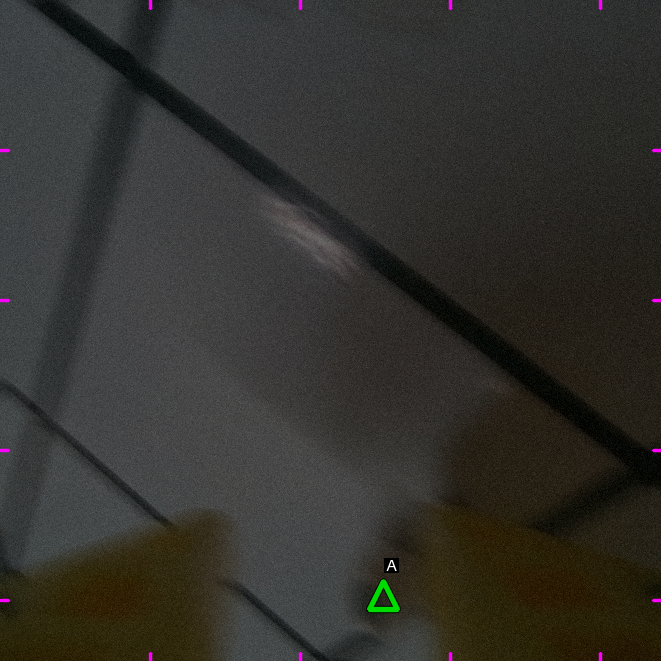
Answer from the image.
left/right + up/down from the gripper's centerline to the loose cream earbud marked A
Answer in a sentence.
Lining up the fingers on the loose cream earbud marked A means moving them 0.012 m to the right and 0.018 m down.
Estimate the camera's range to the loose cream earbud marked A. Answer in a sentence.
The scene depth at the loose cream earbud marked A is 0.103 m.
